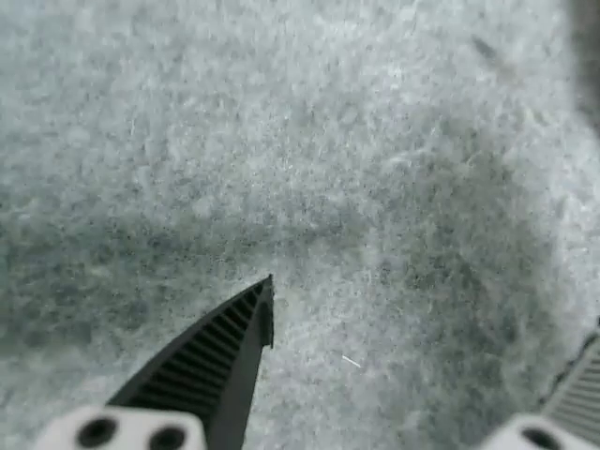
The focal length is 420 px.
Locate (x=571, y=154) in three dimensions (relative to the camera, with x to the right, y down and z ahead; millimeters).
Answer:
(134, -35, 210)

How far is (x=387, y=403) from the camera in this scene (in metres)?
0.159

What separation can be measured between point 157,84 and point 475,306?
0.156m

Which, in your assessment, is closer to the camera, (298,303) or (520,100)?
(298,303)

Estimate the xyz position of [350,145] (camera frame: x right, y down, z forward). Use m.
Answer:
(0.021, -0.033, 0.178)

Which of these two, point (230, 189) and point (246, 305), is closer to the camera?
point (246, 305)

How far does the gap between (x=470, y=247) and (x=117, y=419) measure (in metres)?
0.154

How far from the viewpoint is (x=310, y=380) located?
154mm

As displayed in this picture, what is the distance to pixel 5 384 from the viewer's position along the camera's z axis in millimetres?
130

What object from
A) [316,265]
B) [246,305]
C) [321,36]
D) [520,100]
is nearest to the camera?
[246,305]

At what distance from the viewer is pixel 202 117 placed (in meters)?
0.164

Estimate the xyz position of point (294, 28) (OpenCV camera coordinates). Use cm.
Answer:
(-0.2, -8.4, 18.3)

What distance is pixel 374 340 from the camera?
0.163m

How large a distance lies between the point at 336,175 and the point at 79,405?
0.397 ft

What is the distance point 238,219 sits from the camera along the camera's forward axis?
15.9cm

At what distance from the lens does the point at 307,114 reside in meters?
0.176

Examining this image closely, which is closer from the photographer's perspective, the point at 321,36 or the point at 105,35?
the point at 105,35

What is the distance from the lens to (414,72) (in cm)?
19.5

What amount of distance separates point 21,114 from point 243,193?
0.265 ft

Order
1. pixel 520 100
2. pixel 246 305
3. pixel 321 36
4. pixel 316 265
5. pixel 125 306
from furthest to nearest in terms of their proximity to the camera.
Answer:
pixel 520 100 > pixel 321 36 > pixel 316 265 > pixel 125 306 > pixel 246 305

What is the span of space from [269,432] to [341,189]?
94mm

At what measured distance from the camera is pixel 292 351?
0.154m

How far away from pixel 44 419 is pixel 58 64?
0.121 meters
